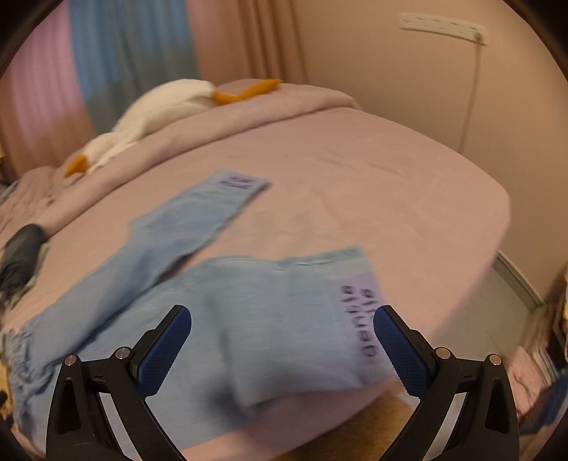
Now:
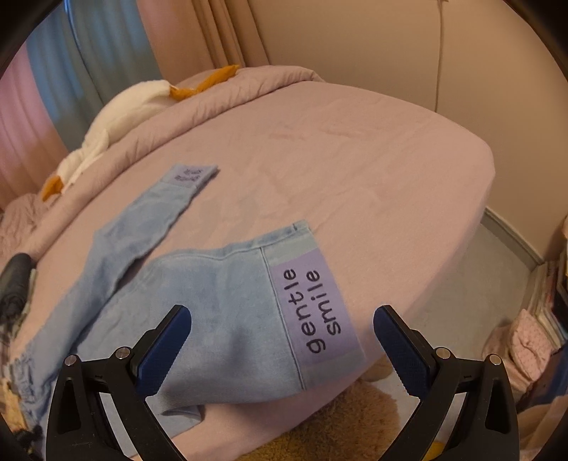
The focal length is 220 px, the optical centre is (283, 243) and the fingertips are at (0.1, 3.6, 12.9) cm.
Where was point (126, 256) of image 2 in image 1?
[173, 252]
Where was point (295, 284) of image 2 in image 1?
[351, 298]
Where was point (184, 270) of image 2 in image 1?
[242, 274]
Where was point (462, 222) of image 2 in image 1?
[482, 262]
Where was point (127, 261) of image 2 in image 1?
[174, 257]
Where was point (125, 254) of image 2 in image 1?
[171, 249]
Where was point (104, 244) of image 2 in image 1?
[145, 235]
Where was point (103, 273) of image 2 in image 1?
[144, 264]
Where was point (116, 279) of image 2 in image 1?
[158, 272]
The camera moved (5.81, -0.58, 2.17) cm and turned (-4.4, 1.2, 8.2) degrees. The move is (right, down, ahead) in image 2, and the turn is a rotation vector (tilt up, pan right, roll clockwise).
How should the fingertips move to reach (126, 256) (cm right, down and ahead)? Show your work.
In image 1: (173, 252)
Lens distortion: too large to triangulate
Depth by eye ≈ 22.5 cm
Right of the camera ≈ -19.6 cm
Down from the camera ≈ 1.7 cm
Offset = (right, down, depth) - fingertips = (-19.6, 1.7, 22.5) - (0.1, 3.6, 12.9) = (-19.7, -1.9, 9.6) cm
Between the fingers? no
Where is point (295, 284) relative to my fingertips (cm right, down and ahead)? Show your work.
In image 1: (351, 298)
Lens distortion: too large to triangulate
Depth by eye ≈ 18.4 cm
Right of the camera = (x - centre x) * depth / focal length = (295 - 283) * 18.4 / 220 = 1.0 cm
Down from the camera = (y - centre y) * depth / focal length = (284 - 243) * 18.4 / 220 = 3.4 cm
Offset = (right, down, depth) - fingertips = (1.0, 3.4, 18.4) - (0.1, 3.6, 12.9) = (0.9, -0.2, 5.5) cm
Between the fingers? no
